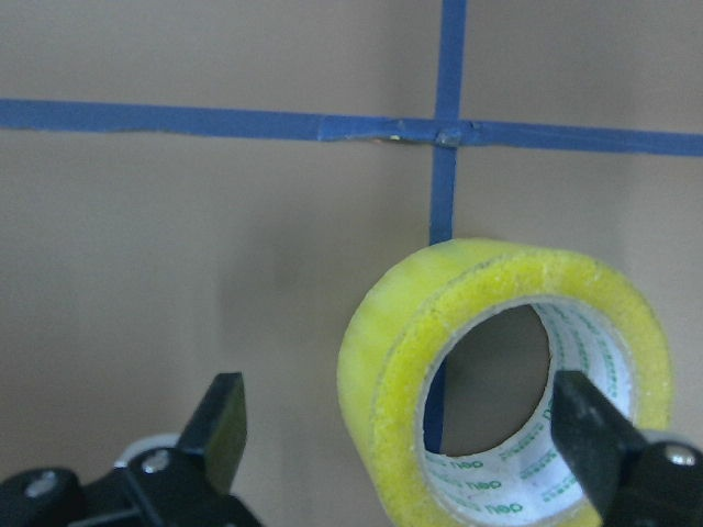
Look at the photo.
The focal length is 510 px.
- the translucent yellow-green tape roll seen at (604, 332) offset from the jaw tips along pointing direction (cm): 2.4
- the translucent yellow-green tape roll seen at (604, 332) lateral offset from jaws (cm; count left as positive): -7.3
